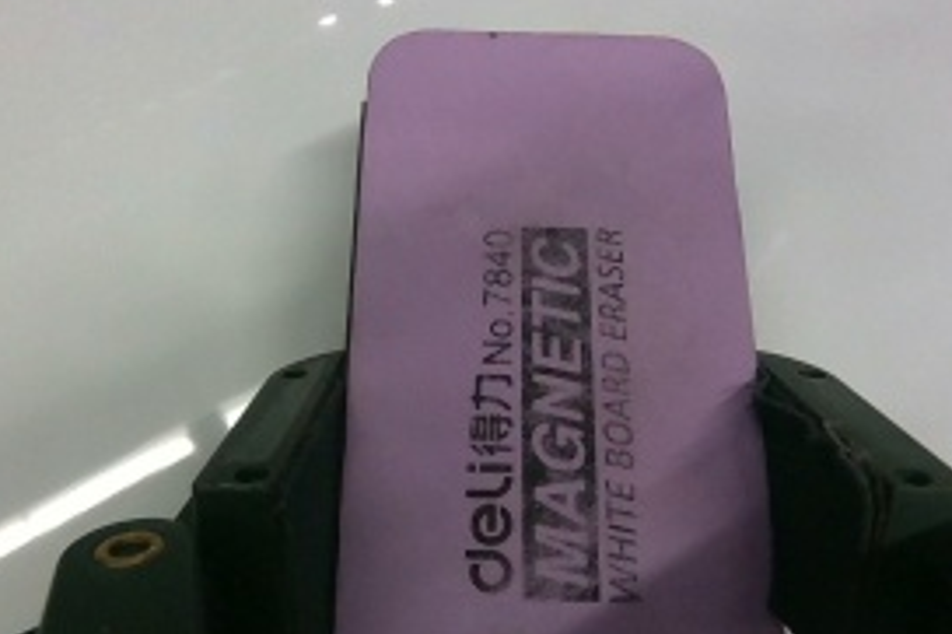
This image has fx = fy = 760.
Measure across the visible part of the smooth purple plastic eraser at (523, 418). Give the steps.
True size ≈ 4.5 cm
Opposite edges: (348, 418), (754, 418)
Size in the image = 754 - 348 = 406 px
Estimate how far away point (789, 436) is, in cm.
7.9
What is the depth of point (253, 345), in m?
0.125
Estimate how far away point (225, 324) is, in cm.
12.6
